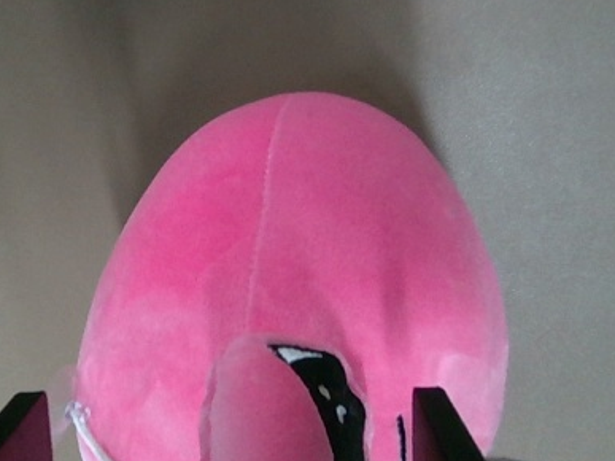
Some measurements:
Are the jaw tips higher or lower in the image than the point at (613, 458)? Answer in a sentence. In the image, the jaw tips appear higher than the point at (613, 458).
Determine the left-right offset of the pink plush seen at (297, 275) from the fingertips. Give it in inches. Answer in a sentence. In the left-right direction, the pink plush seen at (297, 275) is displaced from the claw by 0.7 inches to the right.
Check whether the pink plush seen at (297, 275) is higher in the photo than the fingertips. Yes.
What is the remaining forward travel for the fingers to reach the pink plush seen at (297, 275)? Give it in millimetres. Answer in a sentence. The fingertips would come level with the pink plush seen at (297, 275) after a forward move of 11 millimetres.
